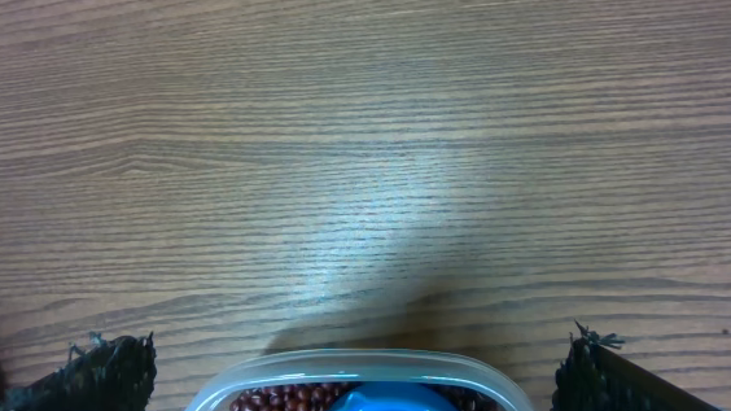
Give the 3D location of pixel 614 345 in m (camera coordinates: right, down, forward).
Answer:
(0.138, 0.078, 0.232)

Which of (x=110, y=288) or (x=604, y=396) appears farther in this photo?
(x=110, y=288)

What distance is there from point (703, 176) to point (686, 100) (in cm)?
4.6

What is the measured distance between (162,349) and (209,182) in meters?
0.107

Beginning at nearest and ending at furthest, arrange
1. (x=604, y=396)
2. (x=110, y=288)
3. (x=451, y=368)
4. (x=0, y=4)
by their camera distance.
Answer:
(x=604, y=396) → (x=451, y=368) → (x=110, y=288) → (x=0, y=4)

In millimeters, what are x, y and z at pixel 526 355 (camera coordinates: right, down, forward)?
(91, 85, 236)

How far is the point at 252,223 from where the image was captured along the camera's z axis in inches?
10.24

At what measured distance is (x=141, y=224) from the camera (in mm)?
267

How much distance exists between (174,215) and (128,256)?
0.128 ft

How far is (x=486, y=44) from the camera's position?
10.19 inches

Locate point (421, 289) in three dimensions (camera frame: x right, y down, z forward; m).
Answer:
(0.033, 0.049, 0.246)

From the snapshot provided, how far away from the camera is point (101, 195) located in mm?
272

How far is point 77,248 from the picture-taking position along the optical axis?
27.0cm

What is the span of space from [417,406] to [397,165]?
13.8 cm

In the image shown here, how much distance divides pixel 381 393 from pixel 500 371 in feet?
0.326

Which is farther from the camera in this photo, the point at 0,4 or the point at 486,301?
the point at 0,4

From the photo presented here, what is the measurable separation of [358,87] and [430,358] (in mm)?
167

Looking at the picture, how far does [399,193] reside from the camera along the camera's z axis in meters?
0.253

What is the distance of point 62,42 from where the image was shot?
0.288 meters

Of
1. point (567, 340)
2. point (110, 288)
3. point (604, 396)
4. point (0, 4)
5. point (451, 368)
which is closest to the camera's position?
point (604, 396)

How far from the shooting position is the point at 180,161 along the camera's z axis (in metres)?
0.269

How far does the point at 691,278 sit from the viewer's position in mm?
232
